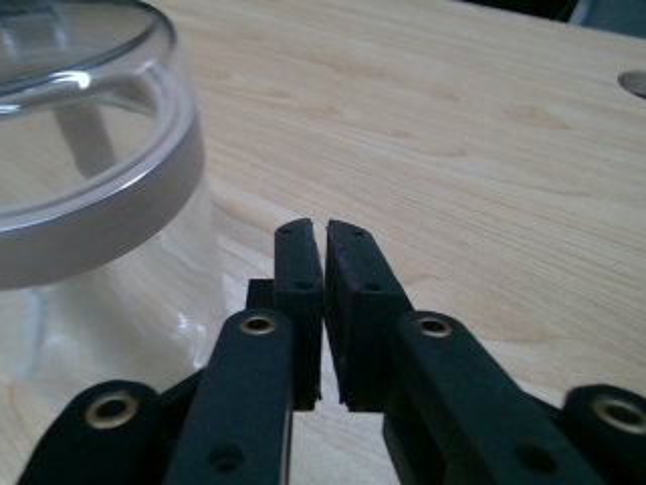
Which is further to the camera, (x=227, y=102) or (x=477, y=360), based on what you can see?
(x=227, y=102)

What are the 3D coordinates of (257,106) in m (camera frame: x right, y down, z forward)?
(-0.042, -0.088, 0.279)

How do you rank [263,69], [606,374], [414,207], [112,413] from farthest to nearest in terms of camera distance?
[263,69] > [414,207] > [606,374] > [112,413]

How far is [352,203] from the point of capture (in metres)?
0.222

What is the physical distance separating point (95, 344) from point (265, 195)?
10.5 centimetres

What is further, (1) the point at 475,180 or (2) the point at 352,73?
(2) the point at 352,73

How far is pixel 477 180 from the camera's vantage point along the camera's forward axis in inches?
9.43

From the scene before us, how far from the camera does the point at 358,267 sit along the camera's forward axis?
8.7cm

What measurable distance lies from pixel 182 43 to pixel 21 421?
0.967 ft

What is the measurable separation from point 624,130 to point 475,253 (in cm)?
15.6

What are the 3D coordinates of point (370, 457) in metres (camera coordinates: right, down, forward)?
(0.015, 0.068, 0.141)

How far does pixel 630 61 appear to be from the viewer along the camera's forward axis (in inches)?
13.70

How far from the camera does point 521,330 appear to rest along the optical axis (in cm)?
17.8

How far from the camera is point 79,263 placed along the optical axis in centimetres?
8.5

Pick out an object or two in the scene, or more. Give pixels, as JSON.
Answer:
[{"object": "pitcher", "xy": [39, 192]}]

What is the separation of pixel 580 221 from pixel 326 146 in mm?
134

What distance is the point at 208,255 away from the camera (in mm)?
183

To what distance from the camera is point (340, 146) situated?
254 millimetres
